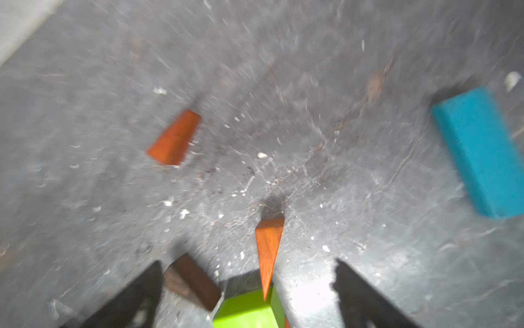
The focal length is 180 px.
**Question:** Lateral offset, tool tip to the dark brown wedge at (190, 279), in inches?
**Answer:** 2.5 left

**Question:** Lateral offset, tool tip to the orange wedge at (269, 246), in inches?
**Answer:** 0.5 right

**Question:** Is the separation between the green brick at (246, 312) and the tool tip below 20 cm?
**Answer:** Yes

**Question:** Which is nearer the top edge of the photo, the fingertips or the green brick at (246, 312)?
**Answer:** The fingertips

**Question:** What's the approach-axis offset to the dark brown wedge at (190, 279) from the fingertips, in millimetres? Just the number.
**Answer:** 55

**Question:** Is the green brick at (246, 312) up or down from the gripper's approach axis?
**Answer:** down

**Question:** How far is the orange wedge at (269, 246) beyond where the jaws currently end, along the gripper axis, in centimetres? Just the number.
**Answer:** 5.1

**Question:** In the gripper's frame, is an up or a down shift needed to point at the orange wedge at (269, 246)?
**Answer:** down

